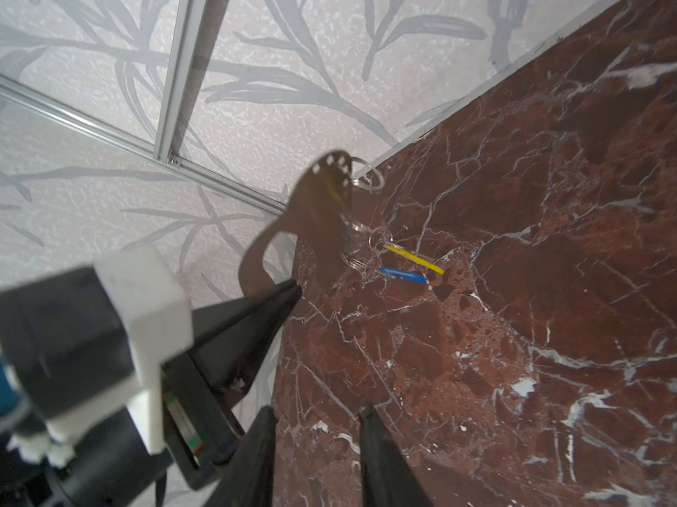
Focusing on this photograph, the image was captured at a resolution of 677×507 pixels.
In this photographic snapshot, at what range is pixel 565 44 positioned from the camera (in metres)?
0.362

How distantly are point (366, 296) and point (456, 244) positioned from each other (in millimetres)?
177

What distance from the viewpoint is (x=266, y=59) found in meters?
0.460

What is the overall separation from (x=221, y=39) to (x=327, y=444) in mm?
638

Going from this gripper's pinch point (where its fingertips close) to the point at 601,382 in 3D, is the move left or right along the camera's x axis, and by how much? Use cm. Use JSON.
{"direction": "right", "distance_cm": 22.3}

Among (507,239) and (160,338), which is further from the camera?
(507,239)

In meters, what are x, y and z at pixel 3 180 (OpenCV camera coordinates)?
(-0.662, -0.136, 0.506)

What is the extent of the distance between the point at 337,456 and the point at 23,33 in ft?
2.756

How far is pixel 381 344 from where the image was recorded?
45.0 cm

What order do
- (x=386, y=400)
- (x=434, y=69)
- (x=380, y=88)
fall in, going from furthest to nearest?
(x=380, y=88) > (x=434, y=69) > (x=386, y=400)

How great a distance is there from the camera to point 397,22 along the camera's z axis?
403 millimetres

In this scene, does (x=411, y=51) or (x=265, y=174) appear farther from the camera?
(x=265, y=174)

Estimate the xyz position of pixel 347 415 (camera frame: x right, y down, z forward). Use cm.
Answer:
(1.2, 24.5, 46.4)

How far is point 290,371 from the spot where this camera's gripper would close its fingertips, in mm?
592

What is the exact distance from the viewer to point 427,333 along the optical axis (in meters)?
0.394

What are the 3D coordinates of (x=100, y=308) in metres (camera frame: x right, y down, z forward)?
(-0.068, 0.015, 0.076)

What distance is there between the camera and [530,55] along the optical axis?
410mm

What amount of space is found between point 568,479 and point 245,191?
774mm

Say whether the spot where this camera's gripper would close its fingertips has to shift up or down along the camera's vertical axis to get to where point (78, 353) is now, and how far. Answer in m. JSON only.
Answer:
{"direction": "up", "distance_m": 0.026}

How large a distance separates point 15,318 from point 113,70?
0.628m

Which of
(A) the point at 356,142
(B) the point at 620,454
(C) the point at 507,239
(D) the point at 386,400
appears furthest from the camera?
(A) the point at 356,142

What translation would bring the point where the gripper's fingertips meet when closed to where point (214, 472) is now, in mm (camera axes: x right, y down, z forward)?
(-49, 45, 35)

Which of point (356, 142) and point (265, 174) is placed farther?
point (265, 174)

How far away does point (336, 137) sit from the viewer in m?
0.598

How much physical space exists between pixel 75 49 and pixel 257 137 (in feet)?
1.079

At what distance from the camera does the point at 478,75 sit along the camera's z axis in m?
0.458

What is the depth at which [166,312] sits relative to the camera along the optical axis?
0.084m
